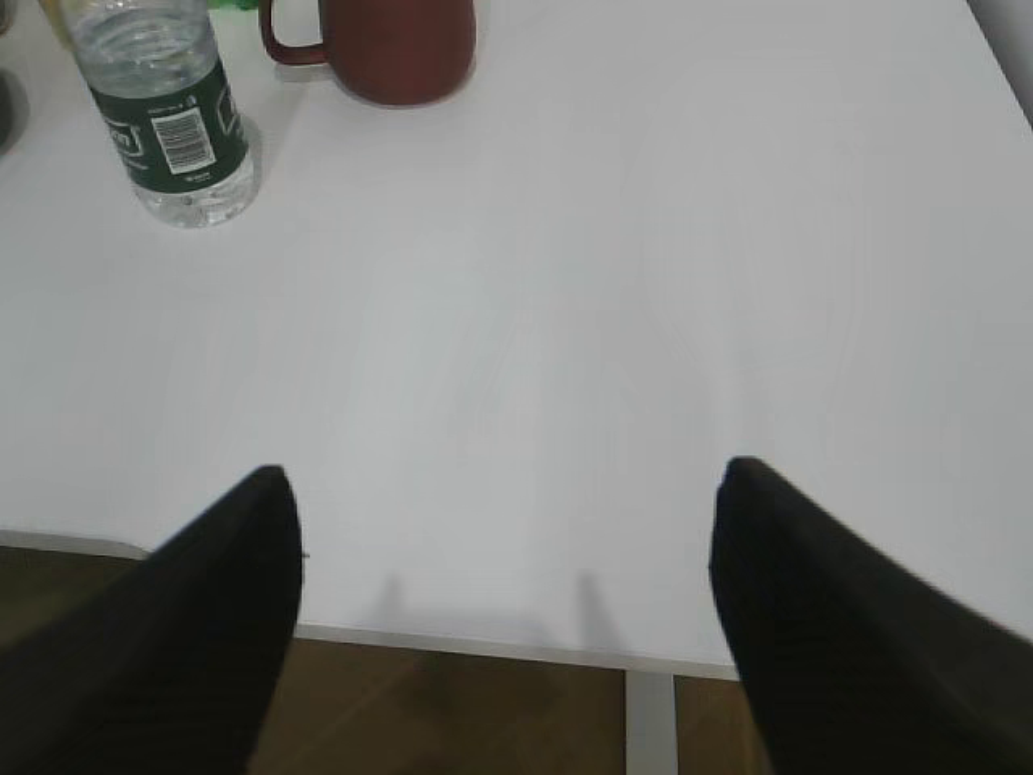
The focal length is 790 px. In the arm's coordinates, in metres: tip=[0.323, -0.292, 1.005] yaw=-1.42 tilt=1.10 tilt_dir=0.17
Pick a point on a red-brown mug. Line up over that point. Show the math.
Red-brown mug: at (399, 52)
Where the gripper would land: (526, 739)
Gap right in the picture: about -0.052 m
Gap up in the picture: about 0.291 m
Picture right, in the arm's axes = (cos(yaw), sin(yaw)) = (cos(-1.42), sin(-1.42)) = (0.150, -0.989)
Picture up, in the arm's axes = (-sin(yaw), cos(yaw)) = (0.989, 0.150)
Move = gap right * picture right + gap up * picture up = -0.052 * (0.150, -0.989) + 0.291 * (0.989, 0.150) = (0.280, 0.095) m
Goal = tip + move = (0.323, -0.292) + (0.280, 0.095) = (0.603, -0.197) m
Length of the move = sqrt(0.280^2 + 0.095^2) = 0.296 m
Lined up to begin with (within 0.02 m)? 0.296 >= 0.02, so no
